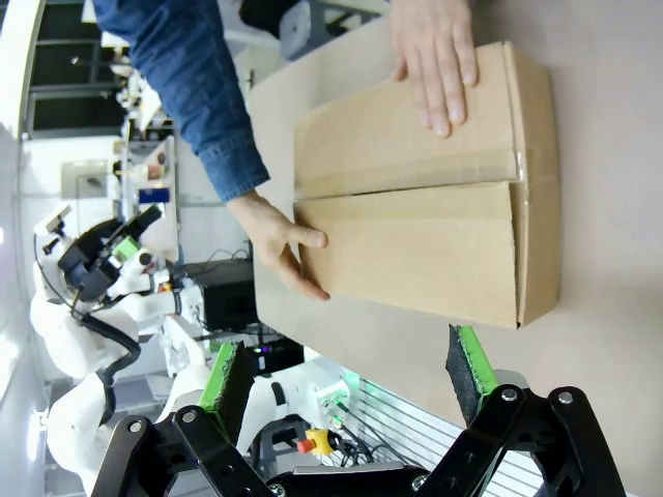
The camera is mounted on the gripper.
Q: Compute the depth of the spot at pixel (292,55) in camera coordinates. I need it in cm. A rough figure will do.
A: 151
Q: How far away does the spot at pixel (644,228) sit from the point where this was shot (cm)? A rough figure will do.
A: 26
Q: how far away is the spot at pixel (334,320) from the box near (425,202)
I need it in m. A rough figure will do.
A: 0.38
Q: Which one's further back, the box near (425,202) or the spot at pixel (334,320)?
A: spot at pixel (334,320)
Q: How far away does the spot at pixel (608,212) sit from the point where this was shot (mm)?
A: 295
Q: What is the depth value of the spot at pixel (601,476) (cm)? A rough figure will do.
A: 6
